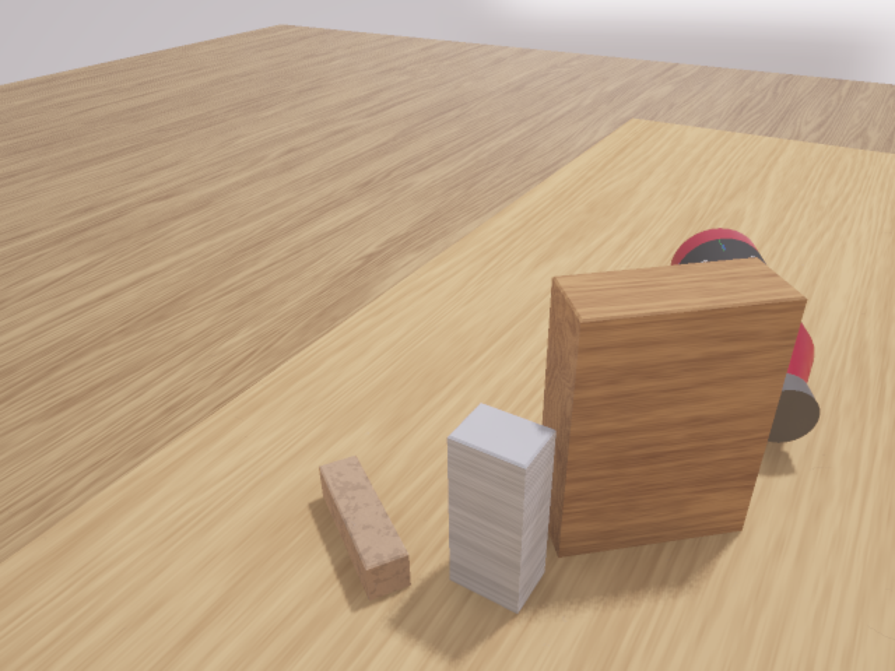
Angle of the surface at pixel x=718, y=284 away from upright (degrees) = 90
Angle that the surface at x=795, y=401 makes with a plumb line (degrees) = 0
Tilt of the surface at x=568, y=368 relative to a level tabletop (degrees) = 90
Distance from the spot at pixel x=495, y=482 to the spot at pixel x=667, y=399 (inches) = 3
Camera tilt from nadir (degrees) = 58
